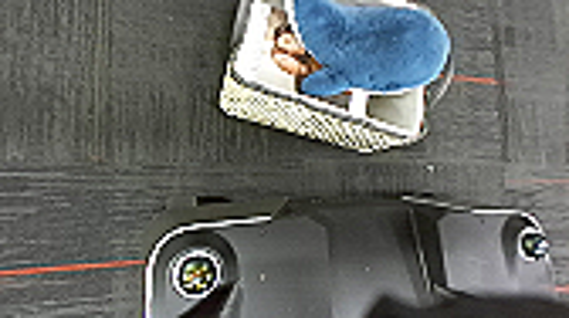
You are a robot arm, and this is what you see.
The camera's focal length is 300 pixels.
Find the distance between the spot at (x=59, y=191) and the camera. Reply in plain English.
Depth: 0.548 m.
Find the distance between the spot at (x=167, y=191) and the camera. Reply in plain English.
Depth: 0.604 m.
Find the distance between the spot at (x=76, y=15) and the camera. Reply in plain English.
Depth: 0.578 m.
Find the distance between the spot at (x=563, y=218) and the camera. Reply in plain English.
Depth: 0.946 m.
Find the distance between the spot at (x=167, y=292) and the camera. Reply in plain English.
Depth: 0.343 m.
Find the distance between the spot at (x=536, y=279) and the camera. Reply in plain English.
Depth: 0.502 m.
What depth would a depth sensor at the camera report for the spot at (x=25, y=245)? Reply in plain English.
0.525 m.
